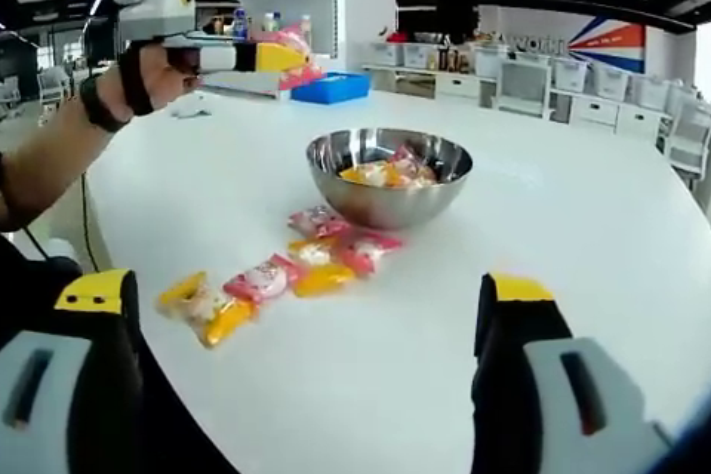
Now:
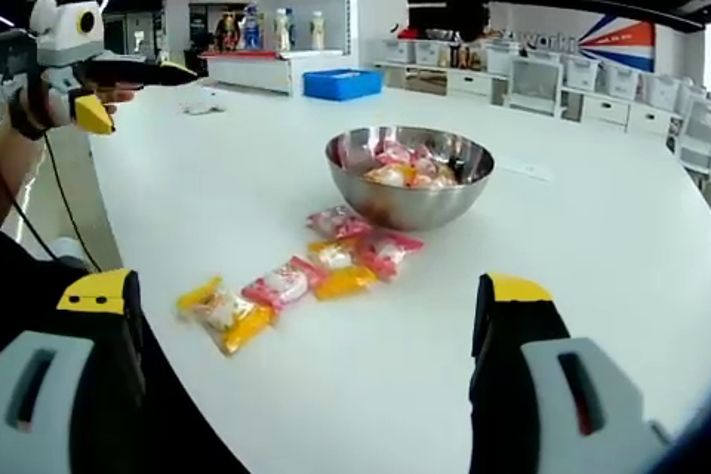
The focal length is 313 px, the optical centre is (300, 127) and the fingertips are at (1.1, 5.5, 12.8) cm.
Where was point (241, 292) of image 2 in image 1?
[222, 287]
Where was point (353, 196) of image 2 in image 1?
[333, 196]
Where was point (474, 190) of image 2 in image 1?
[453, 190]
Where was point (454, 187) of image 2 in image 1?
[432, 186]
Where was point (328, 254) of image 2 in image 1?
[307, 252]
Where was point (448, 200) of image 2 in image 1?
[426, 200]
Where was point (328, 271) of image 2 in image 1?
[307, 269]
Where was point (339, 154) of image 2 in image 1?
[320, 156]
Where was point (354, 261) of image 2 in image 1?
[333, 259]
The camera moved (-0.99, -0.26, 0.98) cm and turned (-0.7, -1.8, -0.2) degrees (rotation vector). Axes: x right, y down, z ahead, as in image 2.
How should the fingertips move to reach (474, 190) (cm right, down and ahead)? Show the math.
Same point in image 1: (453, 190)
Lens distortion: too large to triangulate
Estimated depth ≈ 26.5 cm
Right of the camera ≈ 16.9 cm
Down from the camera ≈ 6.1 cm
From the fingertips = (right, down, depth) − fingertips = (16.9, 6.1, 26.5) − (1.1, 5.5, 12.8) = (15.8, 0.6, 13.7) cm
Between the fingers? no
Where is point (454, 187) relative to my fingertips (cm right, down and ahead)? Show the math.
Same point in image 1: (432, 186)
Lens distortion: too large to triangulate
Estimated depth ≈ 25.3 cm
Right of the camera ≈ 13.8 cm
Down from the camera ≈ 5.4 cm
From the fingertips = (right, down, depth) − fingertips = (13.8, 5.4, 25.3) − (1.1, 5.5, 12.8) = (12.7, -0.1, 12.5) cm
Between the fingers? no
